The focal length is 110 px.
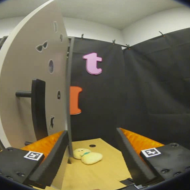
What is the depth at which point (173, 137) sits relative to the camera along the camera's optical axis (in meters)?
0.729

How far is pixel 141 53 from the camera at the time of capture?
3.366 feet

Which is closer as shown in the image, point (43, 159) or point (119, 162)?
point (43, 159)

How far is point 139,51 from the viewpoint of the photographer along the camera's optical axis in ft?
3.429

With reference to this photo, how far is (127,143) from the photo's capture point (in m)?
0.109

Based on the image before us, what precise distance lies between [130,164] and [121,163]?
2.129 ft

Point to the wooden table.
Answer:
[104,176]

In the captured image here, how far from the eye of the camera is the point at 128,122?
43.22 inches

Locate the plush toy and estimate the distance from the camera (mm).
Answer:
(87, 156), 600 mm

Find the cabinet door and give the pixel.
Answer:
[24, 83]

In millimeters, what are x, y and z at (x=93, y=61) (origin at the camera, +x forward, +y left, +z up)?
(1011, 14, 373)

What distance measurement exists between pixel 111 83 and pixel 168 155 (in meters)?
1.035

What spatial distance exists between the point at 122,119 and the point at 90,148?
19.93 inches

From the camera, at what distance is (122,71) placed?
3.727ft

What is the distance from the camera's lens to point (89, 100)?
3.235 feet

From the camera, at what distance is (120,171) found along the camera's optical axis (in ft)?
1.521

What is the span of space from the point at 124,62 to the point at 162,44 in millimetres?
493

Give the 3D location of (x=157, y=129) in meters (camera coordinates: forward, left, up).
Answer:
(0.857, -0.595, -0.375)

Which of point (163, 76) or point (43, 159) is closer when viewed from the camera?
point (43, 159)

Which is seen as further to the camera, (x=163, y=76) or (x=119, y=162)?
(x=163, y=76)
